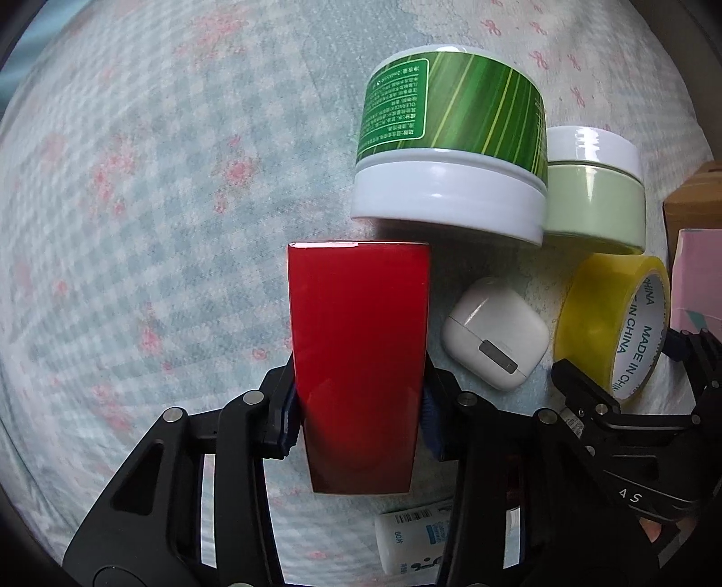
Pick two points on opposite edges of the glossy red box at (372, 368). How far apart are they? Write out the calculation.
Real span ≈ 4.0 cm
Opposite edges: (294, 368), (423, 368)
Span in the image = 423 − 294 = 129 px
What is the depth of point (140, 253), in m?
0.110
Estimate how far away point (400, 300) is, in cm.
7.9
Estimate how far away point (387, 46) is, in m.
0.108
